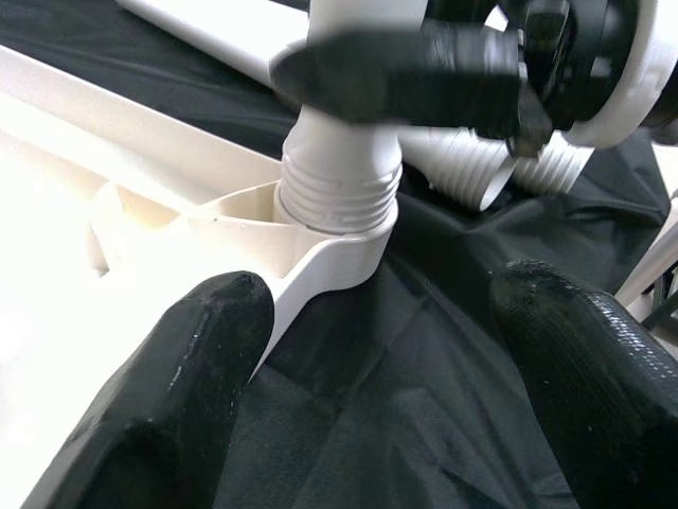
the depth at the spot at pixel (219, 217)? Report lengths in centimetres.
17.9 cm

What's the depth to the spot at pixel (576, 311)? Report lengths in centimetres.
7.0 cm

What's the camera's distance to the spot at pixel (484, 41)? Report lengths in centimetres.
11.6 cm

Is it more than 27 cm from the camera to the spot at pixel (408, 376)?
no

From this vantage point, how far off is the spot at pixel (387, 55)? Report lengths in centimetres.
11.4 cm

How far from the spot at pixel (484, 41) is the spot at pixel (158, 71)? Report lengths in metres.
0.271 m

